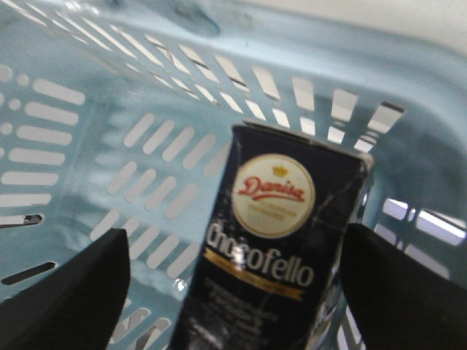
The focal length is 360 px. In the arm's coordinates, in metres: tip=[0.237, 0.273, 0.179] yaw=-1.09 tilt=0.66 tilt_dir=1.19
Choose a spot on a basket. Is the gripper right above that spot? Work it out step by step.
Basket: at (124, 95)
Where the gripper would land: (233, 253)
Offset right in the image ≈ -0.162 m
Offset up in the image ≈ 0.108 m
Image right, in the arm's axes = (cos(yaw), sin(yaw)) = (cos(-1.09), sin(-1.09)) = (0.462, -0.887)
Image up, in the arm's axes = (-sin(yaw), cos(yaw)) = (0.887, 0.462)
Move = offset right × image right + offset up × image up = -0.162 × (0.462, -0.887) + 0.108 × (0.887, 0.462) = (0.021, 0.194) m
Target = tip + move = (0.237, 0.273) + (0.021, 0.194) = (0.258, 0.467) m
Distance to move = √(0.021² + 0.194²) = 0.195 m
Lined up (within 0.02 m)? 0.195 ≥ 0.02, so no
